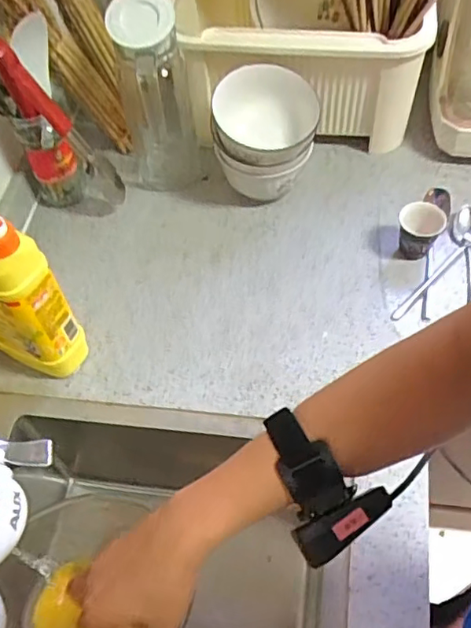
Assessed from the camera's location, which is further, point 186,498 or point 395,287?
point 395,287

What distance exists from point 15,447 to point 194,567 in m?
0.135

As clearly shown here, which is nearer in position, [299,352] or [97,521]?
[97,521]

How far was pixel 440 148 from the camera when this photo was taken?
844mm

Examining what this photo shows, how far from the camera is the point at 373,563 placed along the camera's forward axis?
0.513 meters

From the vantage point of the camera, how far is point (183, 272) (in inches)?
29.70

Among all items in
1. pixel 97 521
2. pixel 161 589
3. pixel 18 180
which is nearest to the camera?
pixel 161 589

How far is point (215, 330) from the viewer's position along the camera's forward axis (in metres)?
0.678

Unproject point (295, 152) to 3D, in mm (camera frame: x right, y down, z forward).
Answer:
(72, -190, 729)

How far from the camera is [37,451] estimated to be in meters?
0.340

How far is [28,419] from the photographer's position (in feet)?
2.133

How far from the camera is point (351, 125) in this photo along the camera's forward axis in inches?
34.66

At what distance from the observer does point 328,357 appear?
666 mm

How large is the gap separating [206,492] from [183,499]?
1.7 cm

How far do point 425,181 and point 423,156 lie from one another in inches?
1.38

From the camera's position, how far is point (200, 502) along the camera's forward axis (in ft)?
1.183

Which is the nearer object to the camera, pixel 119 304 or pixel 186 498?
pixel 186 498

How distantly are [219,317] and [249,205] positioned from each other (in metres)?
0.189

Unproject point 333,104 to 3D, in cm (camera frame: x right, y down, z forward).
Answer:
(13.3, -28.1, 83.5)

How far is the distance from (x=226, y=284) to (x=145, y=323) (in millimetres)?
111

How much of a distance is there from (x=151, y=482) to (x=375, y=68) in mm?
597

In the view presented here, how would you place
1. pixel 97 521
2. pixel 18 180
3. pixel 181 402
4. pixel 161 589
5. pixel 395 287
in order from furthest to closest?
pixel 18 180 → pixel 395 287 → pixel 181 402 → pixel 97 521 → pixel 161 589

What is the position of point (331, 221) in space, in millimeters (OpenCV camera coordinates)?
(124, -117, 771)
